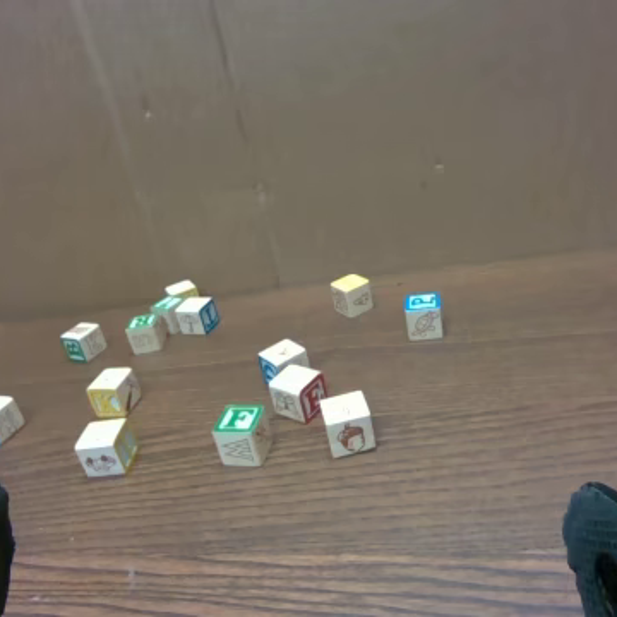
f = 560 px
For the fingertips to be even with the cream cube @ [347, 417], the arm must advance 23 cm.
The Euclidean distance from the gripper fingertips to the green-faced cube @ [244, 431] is 29 cm.
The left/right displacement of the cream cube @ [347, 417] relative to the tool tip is 3 cm to the right.
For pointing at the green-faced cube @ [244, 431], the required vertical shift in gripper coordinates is down.
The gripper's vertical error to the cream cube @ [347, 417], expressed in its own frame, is 15 cm down.
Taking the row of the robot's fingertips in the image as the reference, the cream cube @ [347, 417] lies above it.
